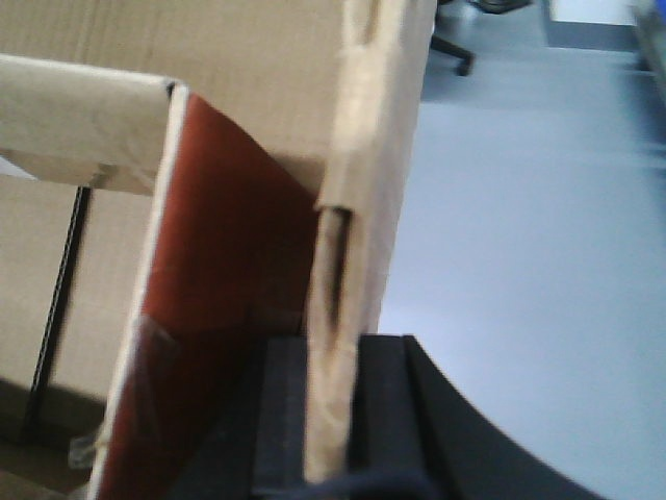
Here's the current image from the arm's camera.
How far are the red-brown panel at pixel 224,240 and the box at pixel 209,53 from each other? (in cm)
17 centimeters

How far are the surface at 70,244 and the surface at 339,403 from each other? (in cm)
24 centimeters

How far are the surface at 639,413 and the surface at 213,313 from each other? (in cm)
112 centimeters

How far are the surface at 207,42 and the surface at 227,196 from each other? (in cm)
17 centimeters

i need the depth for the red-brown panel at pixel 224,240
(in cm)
15 centimeters

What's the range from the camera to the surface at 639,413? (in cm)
100 centimeters

